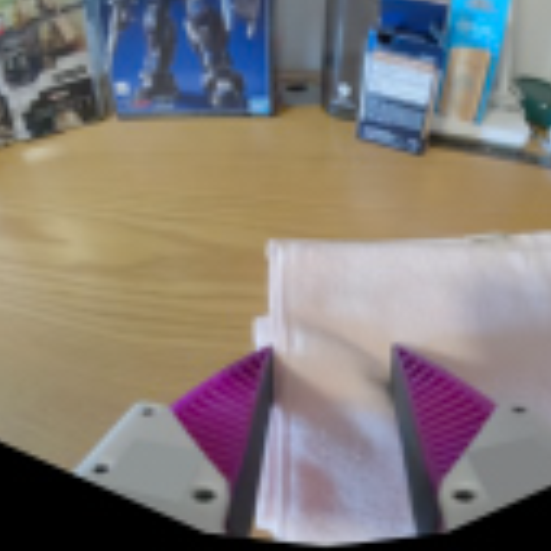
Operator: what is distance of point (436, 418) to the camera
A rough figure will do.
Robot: approx. 11 centimetres
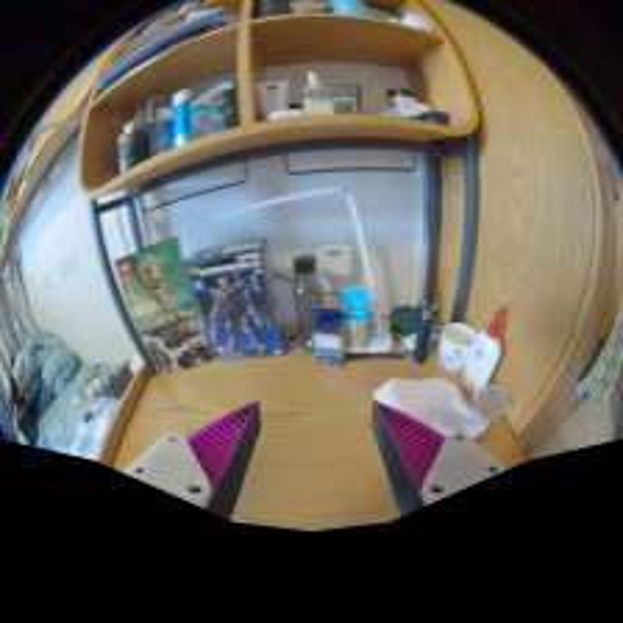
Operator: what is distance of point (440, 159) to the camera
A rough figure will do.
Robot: approx. 50 centimetres
